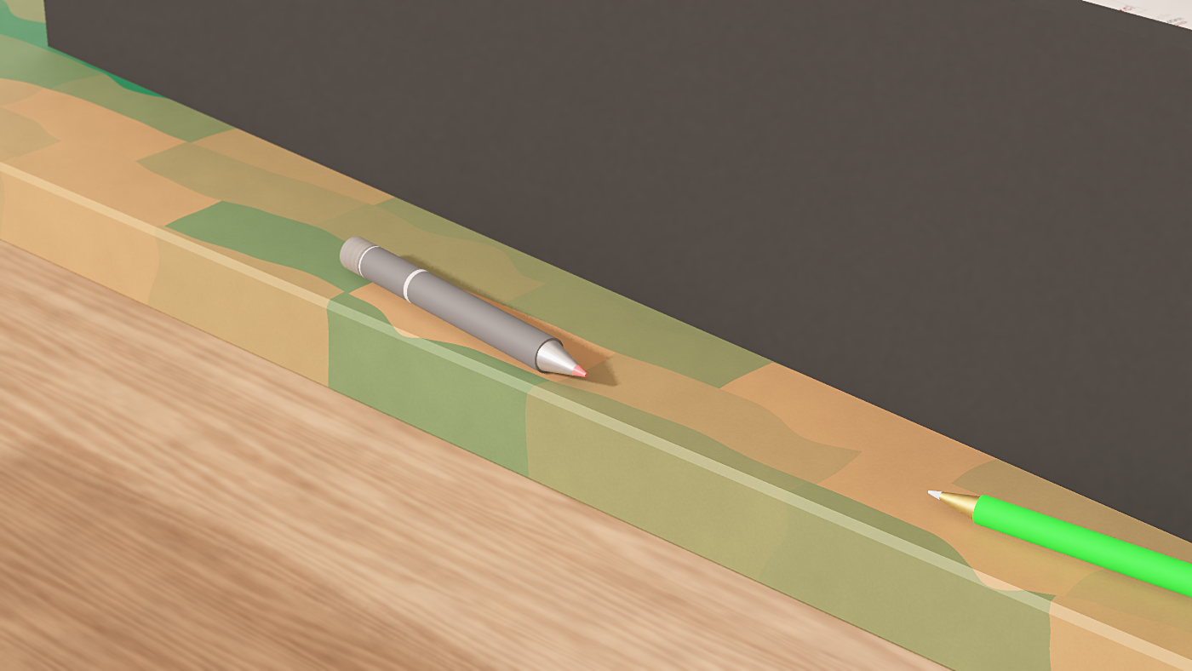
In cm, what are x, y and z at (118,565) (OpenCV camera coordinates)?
(-44.3, 21.4, 214.6)

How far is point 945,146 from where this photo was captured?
0.577 meters

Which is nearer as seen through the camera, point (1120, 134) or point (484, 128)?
point (1120, 134)

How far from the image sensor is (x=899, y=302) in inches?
23.76

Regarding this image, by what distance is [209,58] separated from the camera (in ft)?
2.648

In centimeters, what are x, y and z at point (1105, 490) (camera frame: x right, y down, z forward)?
(12.6, 3.8, 57.2)

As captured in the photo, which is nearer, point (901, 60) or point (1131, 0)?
point (901, 60)

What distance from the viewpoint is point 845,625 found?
206.8 centimetres

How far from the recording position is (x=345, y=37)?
74.6 centimetres

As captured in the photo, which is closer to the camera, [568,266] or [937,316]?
[937,316]

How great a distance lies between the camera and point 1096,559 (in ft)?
1.783

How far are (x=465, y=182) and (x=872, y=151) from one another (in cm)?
17.0

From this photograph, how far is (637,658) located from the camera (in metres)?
2.016

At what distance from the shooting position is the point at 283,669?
1.994 m

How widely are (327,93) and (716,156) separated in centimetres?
17.7

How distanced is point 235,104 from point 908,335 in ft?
0.979

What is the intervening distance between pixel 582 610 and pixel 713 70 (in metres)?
1.492
